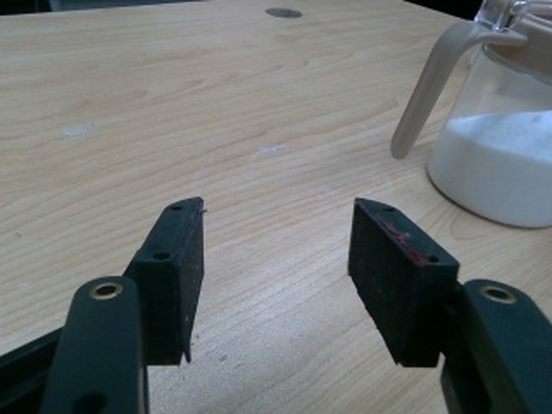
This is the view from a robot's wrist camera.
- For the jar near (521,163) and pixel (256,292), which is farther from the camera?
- The jar near (521,163) is the farther one.
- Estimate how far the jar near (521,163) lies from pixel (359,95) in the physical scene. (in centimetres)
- roughly 15.5 centimetres
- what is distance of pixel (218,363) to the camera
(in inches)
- Its depth is about 5.1 inches.
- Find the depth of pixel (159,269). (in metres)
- Depth: 0.070 metres.
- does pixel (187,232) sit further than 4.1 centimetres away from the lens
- Yep.
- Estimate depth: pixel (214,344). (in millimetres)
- Roughly 135 millimetres.
